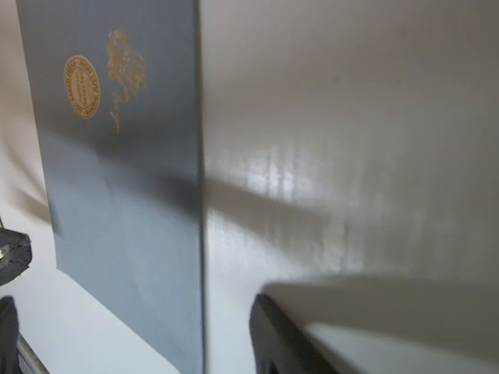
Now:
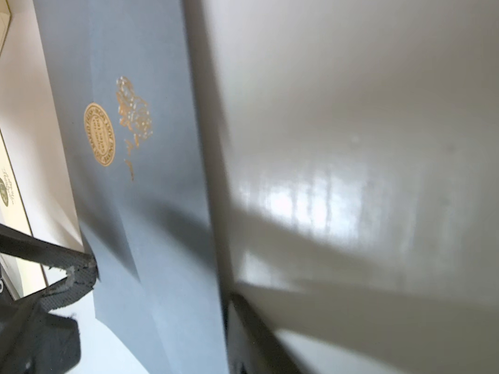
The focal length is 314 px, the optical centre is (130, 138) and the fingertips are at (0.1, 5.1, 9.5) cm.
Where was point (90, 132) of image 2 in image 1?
[70, 85]
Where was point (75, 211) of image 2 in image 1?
[41, 170]
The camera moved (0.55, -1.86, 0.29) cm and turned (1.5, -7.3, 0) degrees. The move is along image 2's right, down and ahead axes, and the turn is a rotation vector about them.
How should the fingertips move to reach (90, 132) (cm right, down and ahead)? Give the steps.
Same point in image 1: (70, 85)
Lens distortion: small
Corrected for the turn = (70, 85) rotated by (-1.5, 7.3, 0) degrees = (111, 94)
Disparity in y = 94 − 132 = -38 px
Pixels from centre = 94 − 138 = -44 px
Depth = (focal length × move down − pixels from centre × move ahead) ÷ disparity = (314 × (-1.86) − (-44) × 0.29) ÷ (-38) = (-584.04 − (-12.76)) ÷ (-38) = -571.28 ÷ (-38) = 15.0 cm
Right of the camera = (x − centre x) × depth ÷ focal length = (90 − 130) × 15.0 ÷ 314 = -1.9 cm
Down from the camera = (y − centre y) × depth ÷ focal length = (132 − 138) × 15.0 ÷ 314 = -0.3 cm
Offset = (right, down, depth) − fingertips = (-1.9, -0.3, 15.0) − (0.1, 5.1, 9.5) = (-2.0, -5.4, 5.5) cm
Is that point where the fingertips would close? no
